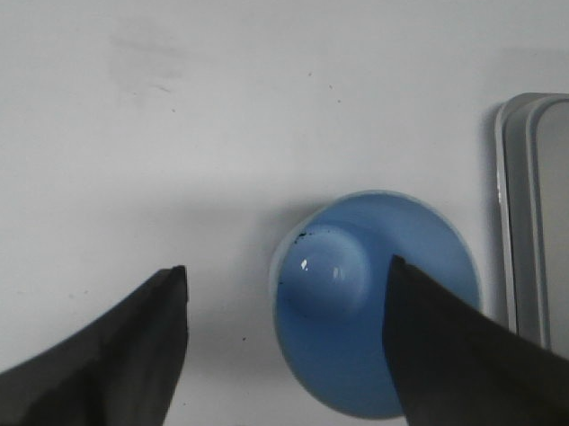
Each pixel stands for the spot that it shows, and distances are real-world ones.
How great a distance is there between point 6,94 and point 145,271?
0.353ft

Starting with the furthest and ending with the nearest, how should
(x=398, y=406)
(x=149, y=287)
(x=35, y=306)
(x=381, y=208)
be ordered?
(x=35, y=306)
(x=381, y=208)
(x=398, y=406)
(x=149, y=287)

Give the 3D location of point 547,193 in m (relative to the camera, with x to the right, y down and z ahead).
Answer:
(0.130, -0.010, 0.219)

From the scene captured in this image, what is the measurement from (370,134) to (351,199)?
0.246 ft

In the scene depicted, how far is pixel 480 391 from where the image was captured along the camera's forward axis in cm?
7.4

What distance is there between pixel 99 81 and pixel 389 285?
17.8 cm

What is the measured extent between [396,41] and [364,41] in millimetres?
19

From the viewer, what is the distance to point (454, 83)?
9.93 inches

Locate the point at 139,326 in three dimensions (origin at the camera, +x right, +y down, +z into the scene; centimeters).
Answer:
(-2.8, 2.2, 8.8)

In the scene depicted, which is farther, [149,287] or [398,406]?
[398,406]

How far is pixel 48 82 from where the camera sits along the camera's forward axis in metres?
0.215

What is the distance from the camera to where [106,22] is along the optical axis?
22.1 cm

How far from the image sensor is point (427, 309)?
0.094 metres

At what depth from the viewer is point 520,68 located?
10.19 inches

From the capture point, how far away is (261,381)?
0.742 ft

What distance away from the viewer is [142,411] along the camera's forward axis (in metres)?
0.088

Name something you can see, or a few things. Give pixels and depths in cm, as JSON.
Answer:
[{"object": "scale", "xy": [537, 213], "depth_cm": 21.8}]

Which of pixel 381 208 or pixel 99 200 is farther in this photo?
pixel 99 200
